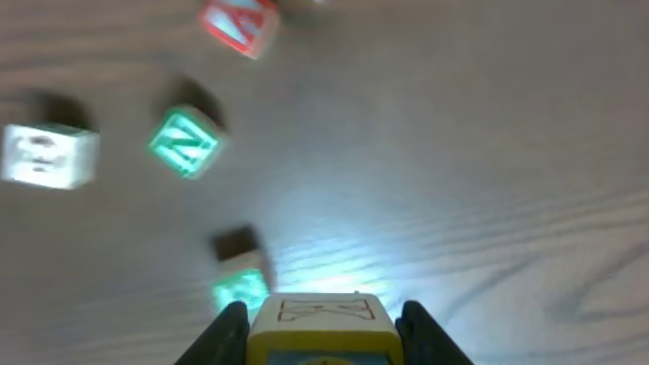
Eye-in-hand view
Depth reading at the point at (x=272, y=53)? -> 0.255 m.
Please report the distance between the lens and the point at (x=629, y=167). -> 0.282 m.
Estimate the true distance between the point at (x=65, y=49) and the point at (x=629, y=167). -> 0.357 m.
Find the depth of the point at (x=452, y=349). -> 0.072 m.
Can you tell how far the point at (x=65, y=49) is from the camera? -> 0.248 m.
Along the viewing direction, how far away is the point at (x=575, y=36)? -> 0.263 m.
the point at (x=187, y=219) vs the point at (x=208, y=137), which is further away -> The point at (x=187, y=219).
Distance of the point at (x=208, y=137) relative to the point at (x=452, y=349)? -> 0.190 m.
